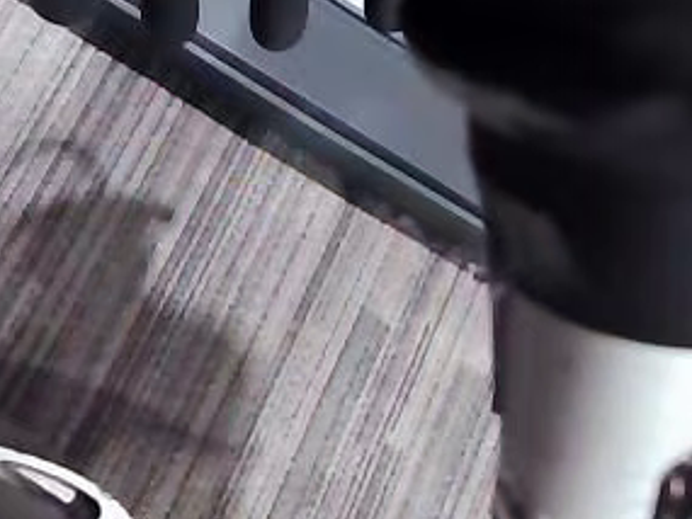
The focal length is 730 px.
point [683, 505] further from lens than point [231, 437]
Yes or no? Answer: No.
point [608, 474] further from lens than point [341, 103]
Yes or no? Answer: No.
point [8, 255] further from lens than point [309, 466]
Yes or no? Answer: No.
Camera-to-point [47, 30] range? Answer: Approx. 21.1 in.
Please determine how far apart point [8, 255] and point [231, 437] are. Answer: Approx. 8.7 in.
